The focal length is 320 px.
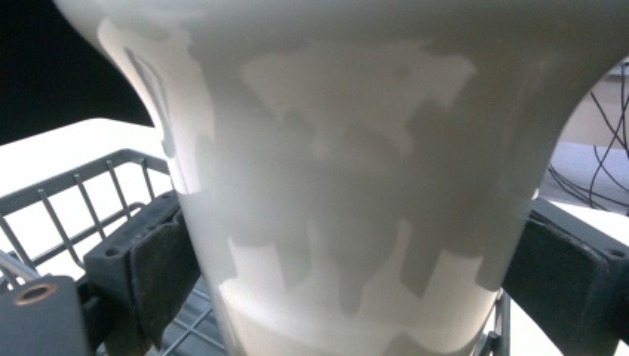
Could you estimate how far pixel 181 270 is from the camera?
0.246 ft

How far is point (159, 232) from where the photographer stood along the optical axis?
2.67 inches

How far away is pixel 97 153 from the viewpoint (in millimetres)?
446

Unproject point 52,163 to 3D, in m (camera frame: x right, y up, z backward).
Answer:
(-0.343, 0.018, -0.420)

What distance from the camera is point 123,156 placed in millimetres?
212

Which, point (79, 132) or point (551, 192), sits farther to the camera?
point (551, 192)

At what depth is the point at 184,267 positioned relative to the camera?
0.076 m

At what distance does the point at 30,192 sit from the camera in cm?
17.3

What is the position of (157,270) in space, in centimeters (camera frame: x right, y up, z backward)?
(-3.3, -2.0, -6.8)

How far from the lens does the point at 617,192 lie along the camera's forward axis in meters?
1.506

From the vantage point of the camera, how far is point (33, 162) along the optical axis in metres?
0.422

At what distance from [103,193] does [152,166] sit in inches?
7.75

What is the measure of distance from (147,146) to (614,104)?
148.9cm

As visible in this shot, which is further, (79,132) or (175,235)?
(79,132)

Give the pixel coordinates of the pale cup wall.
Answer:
(356, 184)

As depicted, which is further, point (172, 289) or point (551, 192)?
point (551, 192)

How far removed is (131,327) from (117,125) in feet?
1.881
